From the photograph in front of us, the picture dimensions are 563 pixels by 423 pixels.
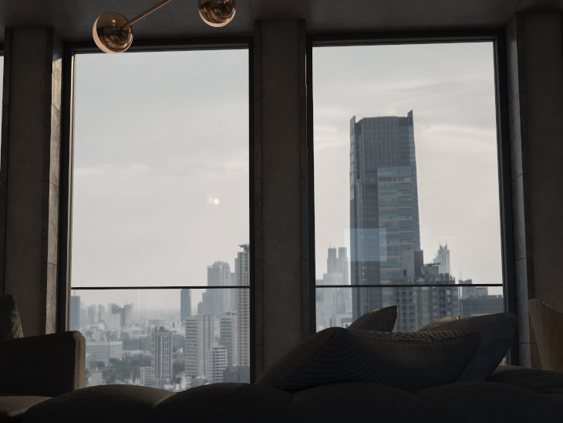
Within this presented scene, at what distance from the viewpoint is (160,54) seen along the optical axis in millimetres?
5501

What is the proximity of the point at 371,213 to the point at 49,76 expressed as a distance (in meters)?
2.65

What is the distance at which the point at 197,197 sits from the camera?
17.4 ft

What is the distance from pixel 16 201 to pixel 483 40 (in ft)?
12.4

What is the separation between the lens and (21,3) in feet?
16.0

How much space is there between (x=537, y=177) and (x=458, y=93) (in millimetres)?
903

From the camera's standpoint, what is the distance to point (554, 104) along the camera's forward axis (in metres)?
5.09

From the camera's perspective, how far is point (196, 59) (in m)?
5.49

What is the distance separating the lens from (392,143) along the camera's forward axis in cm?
534

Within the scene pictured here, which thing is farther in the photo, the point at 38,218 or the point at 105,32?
the point at 38,218

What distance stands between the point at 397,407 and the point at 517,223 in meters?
4.33

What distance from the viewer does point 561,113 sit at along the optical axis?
508 centimetres

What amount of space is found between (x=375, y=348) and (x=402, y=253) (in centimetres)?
404

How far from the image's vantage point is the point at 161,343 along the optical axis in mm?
5096

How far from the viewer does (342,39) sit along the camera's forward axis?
5.45m

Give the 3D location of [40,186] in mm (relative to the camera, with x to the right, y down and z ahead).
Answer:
(-1804, -188, 5051)

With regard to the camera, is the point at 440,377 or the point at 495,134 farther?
the point at 495,134

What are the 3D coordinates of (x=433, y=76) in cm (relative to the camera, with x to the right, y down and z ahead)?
(117, -104, 543)

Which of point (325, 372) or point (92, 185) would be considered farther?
point (92, 185)

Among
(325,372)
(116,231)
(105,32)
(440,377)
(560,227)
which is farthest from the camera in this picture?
(116,231)

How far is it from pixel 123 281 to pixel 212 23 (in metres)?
2.42

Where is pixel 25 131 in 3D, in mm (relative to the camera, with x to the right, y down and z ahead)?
(-1940, -603, 5128)

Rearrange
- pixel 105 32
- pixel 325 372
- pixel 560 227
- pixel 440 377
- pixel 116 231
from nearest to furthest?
pixel 325 372, pixel 440 377, pixel 105 32, pixel 560 227, pixel 116 231
